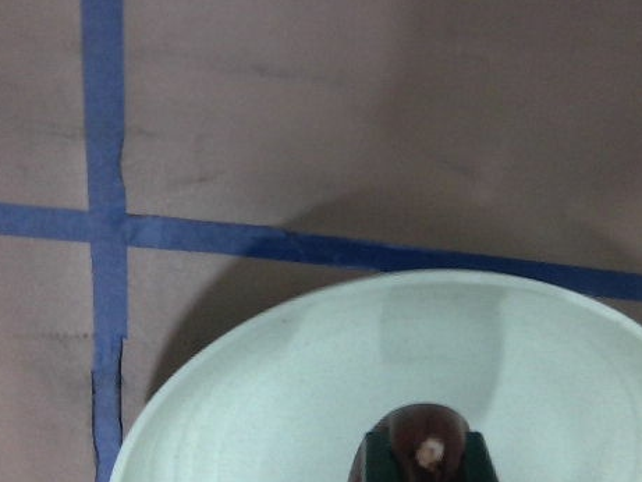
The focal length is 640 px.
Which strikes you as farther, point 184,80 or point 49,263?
point 49,263

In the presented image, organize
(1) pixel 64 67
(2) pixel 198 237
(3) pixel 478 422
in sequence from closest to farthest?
(1) pixel 64 67 < (2) pixel 198 237 < (3) pixel 478 422

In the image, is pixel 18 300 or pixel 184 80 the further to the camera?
pixel 18 300

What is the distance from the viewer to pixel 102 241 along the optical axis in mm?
190

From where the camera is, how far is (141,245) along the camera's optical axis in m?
0.190

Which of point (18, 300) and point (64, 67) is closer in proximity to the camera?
point (64, 67)

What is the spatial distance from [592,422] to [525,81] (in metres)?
0.124

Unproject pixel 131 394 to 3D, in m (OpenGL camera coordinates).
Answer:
(-0.061, -0.050, -0.215)

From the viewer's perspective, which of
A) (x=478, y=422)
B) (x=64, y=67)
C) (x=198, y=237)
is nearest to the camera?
(x=64, y=67)

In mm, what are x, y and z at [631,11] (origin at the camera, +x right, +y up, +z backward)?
(79, 59, -159)

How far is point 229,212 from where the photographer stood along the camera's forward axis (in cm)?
18.5

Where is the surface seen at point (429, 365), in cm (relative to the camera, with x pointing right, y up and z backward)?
(3.5, -4.0, -20.6)

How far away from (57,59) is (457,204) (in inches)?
4.39

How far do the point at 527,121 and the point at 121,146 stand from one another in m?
0.110

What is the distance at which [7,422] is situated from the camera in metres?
0.221

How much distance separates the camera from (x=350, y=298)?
0.186m

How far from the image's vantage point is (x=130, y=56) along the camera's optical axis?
0.544ft

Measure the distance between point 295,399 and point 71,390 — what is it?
72 millimetres

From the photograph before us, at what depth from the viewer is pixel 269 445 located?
0.220 meters

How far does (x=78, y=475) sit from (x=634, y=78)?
0.220 metres

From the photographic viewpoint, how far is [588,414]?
8.49 inches

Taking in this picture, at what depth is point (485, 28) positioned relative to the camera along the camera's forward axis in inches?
6.35
